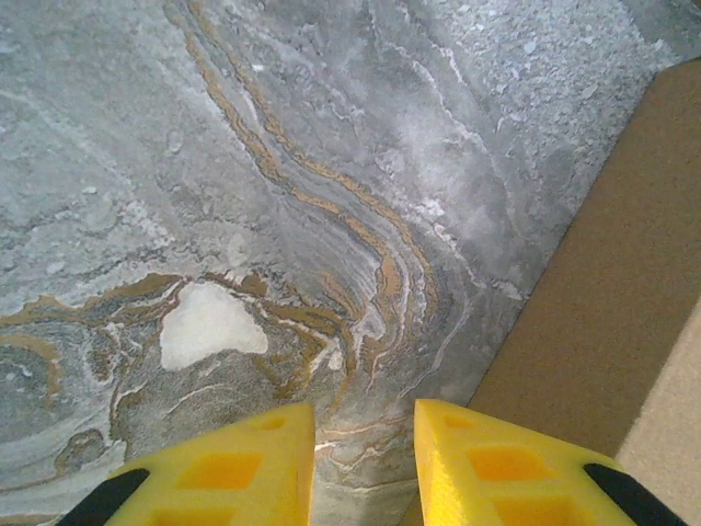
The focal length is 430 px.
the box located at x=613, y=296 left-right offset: 0.057 m right.
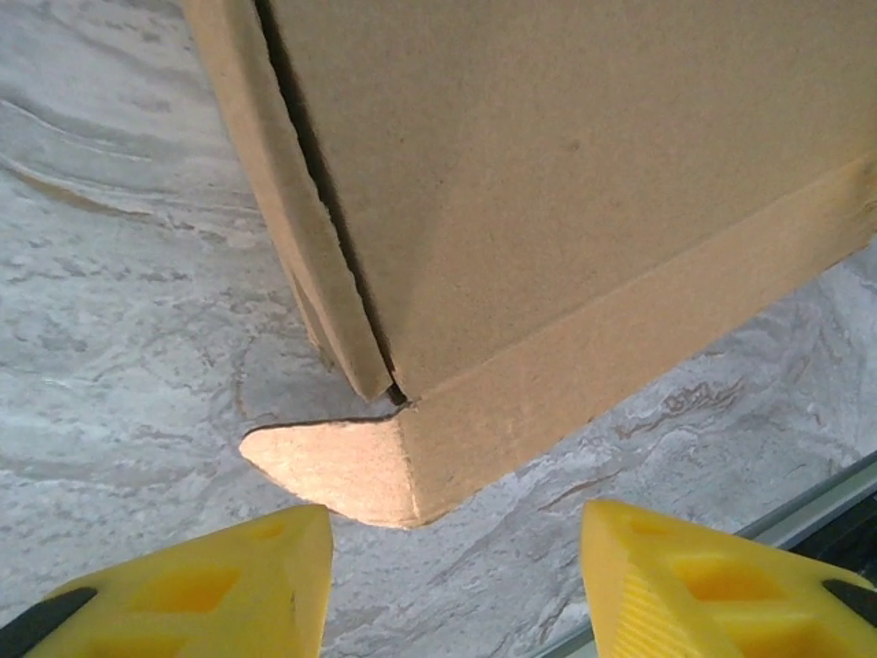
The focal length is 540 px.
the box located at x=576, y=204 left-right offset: 0.026 m right.
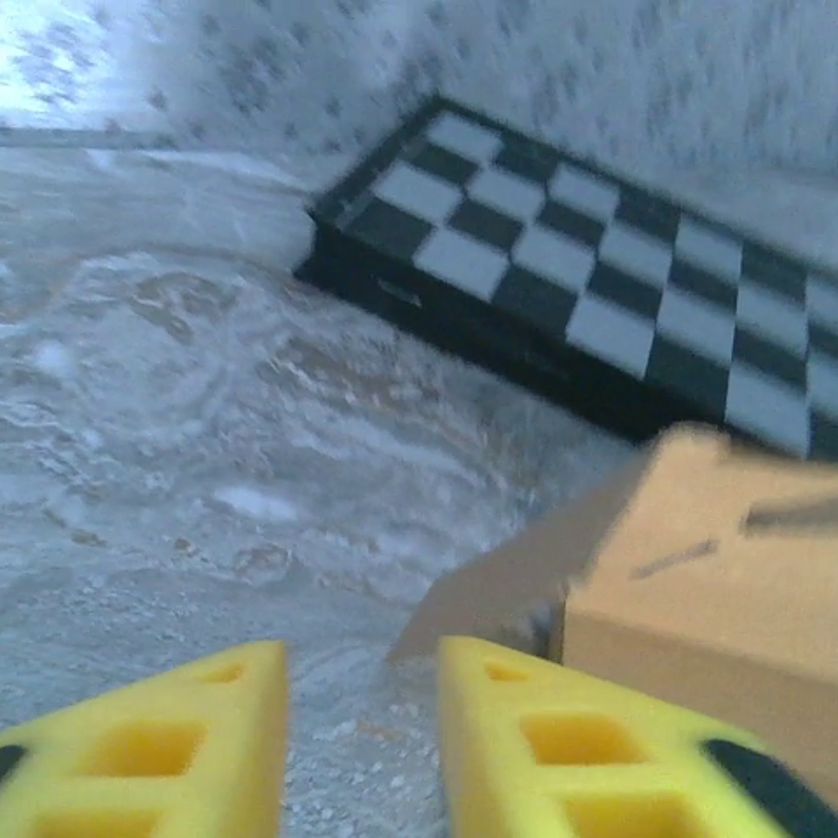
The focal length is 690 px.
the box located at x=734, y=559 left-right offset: 0.068 m right.
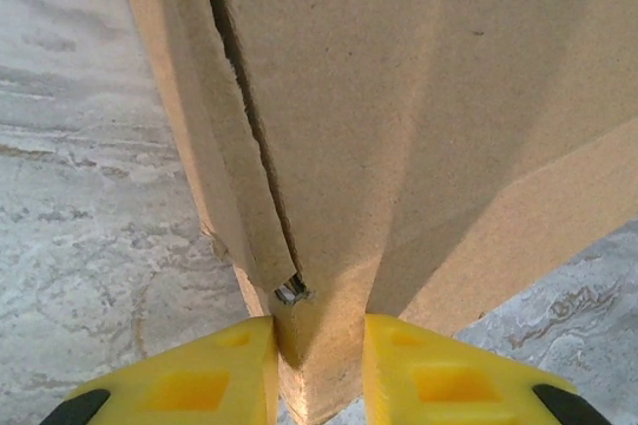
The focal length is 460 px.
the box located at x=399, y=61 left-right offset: 0.014 m right.
